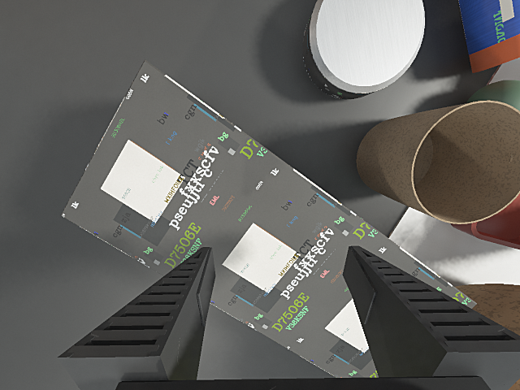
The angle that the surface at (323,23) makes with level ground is 0°.
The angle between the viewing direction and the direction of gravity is 13°.
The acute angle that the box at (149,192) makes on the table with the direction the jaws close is 36°.
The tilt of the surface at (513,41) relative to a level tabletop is 45°.
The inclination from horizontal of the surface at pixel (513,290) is 67°.
